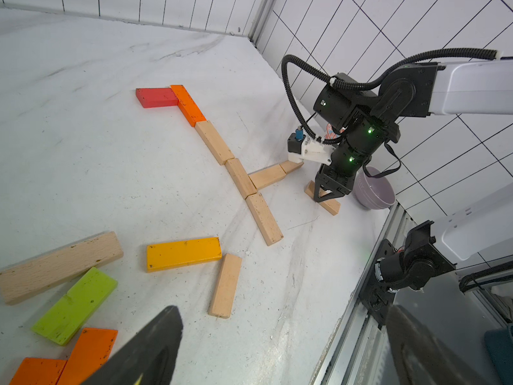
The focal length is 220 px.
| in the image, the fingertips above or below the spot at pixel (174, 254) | below |
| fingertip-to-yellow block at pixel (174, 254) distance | 225 millimetres |
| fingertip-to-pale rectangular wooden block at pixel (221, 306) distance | 213 millimetres |
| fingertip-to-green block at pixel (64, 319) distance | 235 millimetres |
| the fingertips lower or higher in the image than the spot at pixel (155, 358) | higher |
